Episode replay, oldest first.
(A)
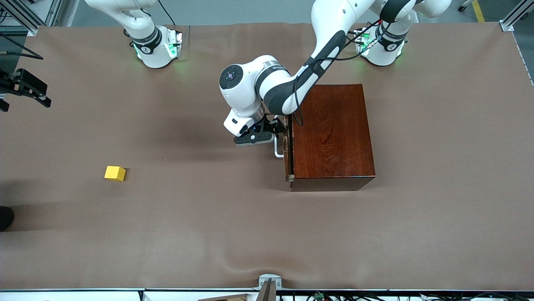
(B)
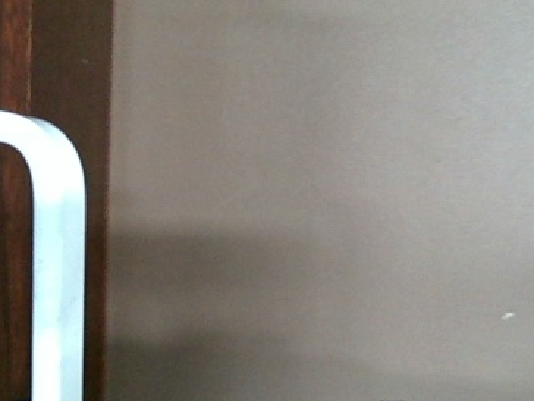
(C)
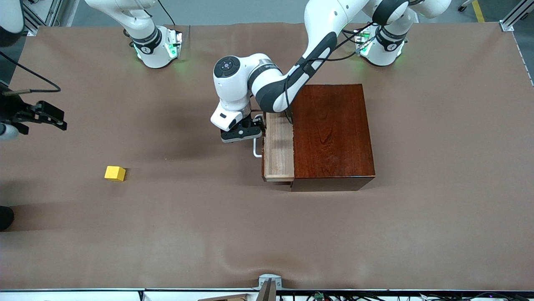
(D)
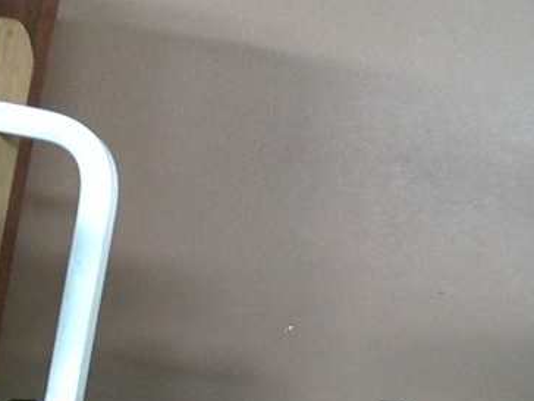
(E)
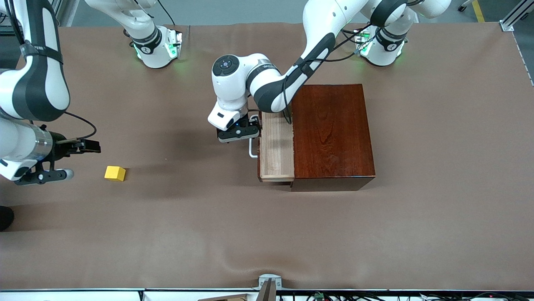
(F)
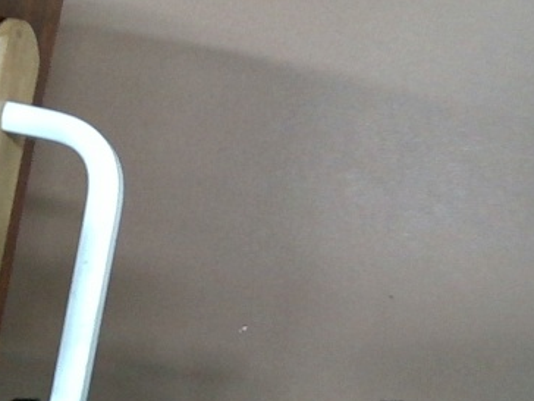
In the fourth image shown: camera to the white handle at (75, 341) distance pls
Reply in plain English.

Its depth is about 13.5 centimeters.

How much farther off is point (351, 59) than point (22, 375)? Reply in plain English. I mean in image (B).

My estimate is 10.8 centimeters.

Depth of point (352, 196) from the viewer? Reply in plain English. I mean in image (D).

Maybe 28.5 centimeters.

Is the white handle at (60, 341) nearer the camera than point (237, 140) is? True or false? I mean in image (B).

true

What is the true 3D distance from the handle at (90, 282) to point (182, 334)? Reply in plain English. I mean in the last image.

I get 15.7 centimeters.

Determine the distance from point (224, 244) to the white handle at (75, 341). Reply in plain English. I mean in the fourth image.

My estimate is 15.1 centimeters.

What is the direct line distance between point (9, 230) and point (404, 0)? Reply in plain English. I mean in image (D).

Around 22.3 centimeters.

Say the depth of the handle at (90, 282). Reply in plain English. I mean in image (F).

About 13.6 centimeters.

